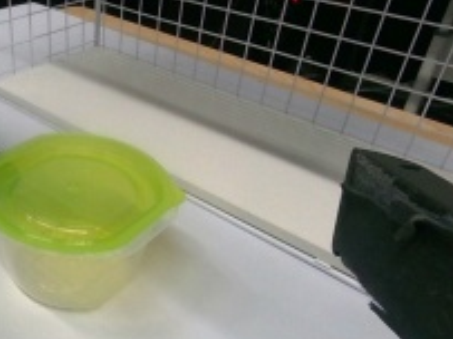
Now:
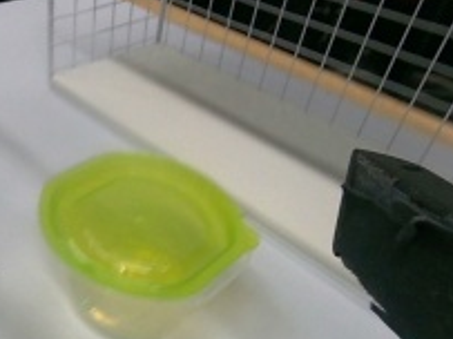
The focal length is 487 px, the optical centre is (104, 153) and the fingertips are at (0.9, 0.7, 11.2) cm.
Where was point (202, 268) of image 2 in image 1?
[130, 224]
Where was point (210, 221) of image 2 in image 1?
[139, 185]
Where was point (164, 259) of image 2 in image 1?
[95, 221]
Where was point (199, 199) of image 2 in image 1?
[129, 168]
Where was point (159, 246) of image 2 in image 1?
[92, 210]
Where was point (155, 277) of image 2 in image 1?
[86, 236]
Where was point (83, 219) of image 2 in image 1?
[19, 193]
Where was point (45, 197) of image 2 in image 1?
out of view
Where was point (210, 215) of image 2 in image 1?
[139, 180]
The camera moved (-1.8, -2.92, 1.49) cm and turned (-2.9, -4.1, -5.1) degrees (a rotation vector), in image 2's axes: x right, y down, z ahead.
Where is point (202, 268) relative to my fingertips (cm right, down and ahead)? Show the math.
In image 1: (130, 224)
Lens distortion: small
Corrected for the turn = (130, 224) rotated by (2.9, 4.1, 5.1) degrees = (159, 203)
Shift in y = 203 - 268 = -65 px
Pixels from centre = 203 - 153 = 50 px
Depth = (focal length * move down - pixels from centre * move ahead) / shift = (487 * (-2.92) - 50 * 1.49) / (-65) = (-1422.04 - 74.5) / (-65) = -1496.54 / (-65) = 23.0 cm
Right of the camera = (x - centre x) * depth / focal length = (202 - 104) * 23.0 / 487 = 4.6 cm
Down from the camera = (y - centre y) * depth / focal length = (268 - 153) * 23.0 / 487 = 5.4 cm
Offset = (right, down, depth) - fingertips = (4.6, 5.4, 23.0) - (0.9, 0.7, 11.2) = (3.7, 4.7, 11.8) cm
Between the fingers? no
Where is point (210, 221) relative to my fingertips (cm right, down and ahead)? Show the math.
In image 1: (139, 185)
Lens distortion: small
Corrected for the turn = (139, 185) rotated by (2.9, 4.1, 5.1) degrees = (172, 165)
Shift in y = 165 - 221 = -56 px
Pixels from centre = 165 - 153 = 12 px
Depth = (focal length * move down - pixels from centre * move ahead) / shift = (487 * (-2.92) - 12 * 1.49) / (-56) = (-1422.04 - 17.88) / (-56) = -1439.92 / (-56) = 25.7 cm
Right of the camera = (x - centre x) * depth / focal length = (210 - 104) * 25.7 / 487 = 5.6 cm
Down from the camera = (y - centre y) * depth / focal length = (221 - 153) * 25.7 / 487 = 3.6 cm
Offset = (right, down, depth) - fingertips = (5.6, 3.6, 25.7) - (0.9, 0.7, 11.2) = (4.7, 2.9, 14.5) cm
Between the fingers? no
